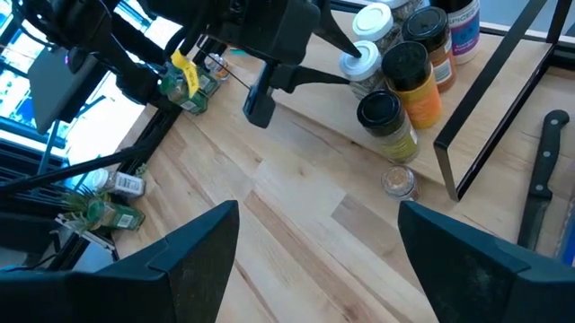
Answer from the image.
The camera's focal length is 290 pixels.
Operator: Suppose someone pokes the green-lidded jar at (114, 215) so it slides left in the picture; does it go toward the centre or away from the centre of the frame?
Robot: away from the centre
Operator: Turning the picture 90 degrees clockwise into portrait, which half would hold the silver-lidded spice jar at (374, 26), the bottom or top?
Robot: bottom
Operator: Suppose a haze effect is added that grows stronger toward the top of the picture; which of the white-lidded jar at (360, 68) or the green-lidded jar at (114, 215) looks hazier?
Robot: the white-lidded jar
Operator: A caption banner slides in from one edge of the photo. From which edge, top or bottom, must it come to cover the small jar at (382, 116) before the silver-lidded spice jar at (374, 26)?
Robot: bottom
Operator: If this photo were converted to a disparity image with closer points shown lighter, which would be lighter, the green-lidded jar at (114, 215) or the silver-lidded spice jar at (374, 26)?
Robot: the silver-lidded spice jar
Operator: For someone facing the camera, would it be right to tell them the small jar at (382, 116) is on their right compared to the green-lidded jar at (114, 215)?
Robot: no
